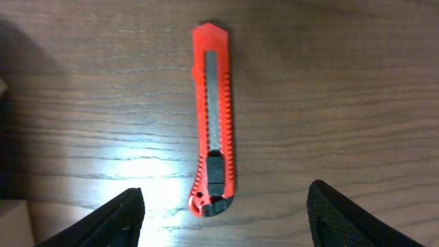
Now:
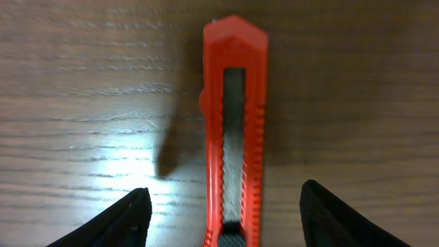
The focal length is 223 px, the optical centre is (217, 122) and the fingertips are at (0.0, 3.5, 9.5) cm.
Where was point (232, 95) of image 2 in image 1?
[210, 66]
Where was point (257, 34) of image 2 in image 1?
[221, 32]
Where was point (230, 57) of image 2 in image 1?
[206, 45]
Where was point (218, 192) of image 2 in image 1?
[204, 129]
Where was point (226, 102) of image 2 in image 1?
[206, 71]
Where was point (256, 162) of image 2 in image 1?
[227, 108]
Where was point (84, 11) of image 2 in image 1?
[128, 24]
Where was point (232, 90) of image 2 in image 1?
[209, 64]
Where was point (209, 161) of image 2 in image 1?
[198, 109]
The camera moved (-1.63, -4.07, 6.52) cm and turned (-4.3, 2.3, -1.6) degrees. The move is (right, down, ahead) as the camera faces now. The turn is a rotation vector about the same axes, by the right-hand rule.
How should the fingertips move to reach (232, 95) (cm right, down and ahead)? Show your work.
Same point in image 1: (210, 66)
Lens distortion: small
With the camera's turn undone = (210, 66) rotated by (4.3, -2.3, 1.6) degrees = (203, 47)
Disparity in y = 47 - 95 = -48 px
Pixels from centre = 47 - 122 = -75 px
Depth = (focal length * move down - pixels from centre * move ahead) / disparity = (223 * (-4.07) - (-75) * 6.52) / (-48) = (-907.61 - (-489)) / (-48) = -418.61 / (-48) = 8.7 cm
Right of the camera = (x - centre x) * depth / focal length = (232 - 217) * 8.7 / 223 = 0.6 cm
Down from the camera = (y - centre y) * depth / focal length = (95 - 122) * 8.7 / 223 = -1.1 cm
From the fingertips = (right, down, depth) - fingertips = (0.6, -1.1, 8.7) - (0.0, 3.5, 9.5) = (0.6, -4.6, -0.8) cm
Would closing now pinch that exact spot? no
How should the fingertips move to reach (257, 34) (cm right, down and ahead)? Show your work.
Same point in image 1: (221, 32)
Lens distortion: small
With the camera's turn undone = (221, 32) rotated by (4.3, -2.3, 1.6) degrees = (215, 12)
Disparity in x = 215 - 257 = -42 px
Pixels from centre = 215 - 217 = -2 px
Depth = (focal length * move right - pixels from centre * move ahead) / disparity = (223 * (-1.63) - (-2) * 6.52) / (-42) = (-363.49 - (-13.04)) / (-42) = -350.45 / (-42) = 8.3 cm
Right of the camera = (x - centre x) * depth / focal length = (257 - 217) * 8.3 / 223 = 1.5 cm
Down from the camera = (y - centre y) * depth / focal length = (34 - 122) * 8.3 / 223 = -3.3 cm
From the fingertips = (right, down, depth) - fingertips = (1.5, -3.3, 8.3) - (0.0, 3.5, 9.5) = (1.5, -6.8, -1.2) cm
Would closing now pinch that exact spot? no
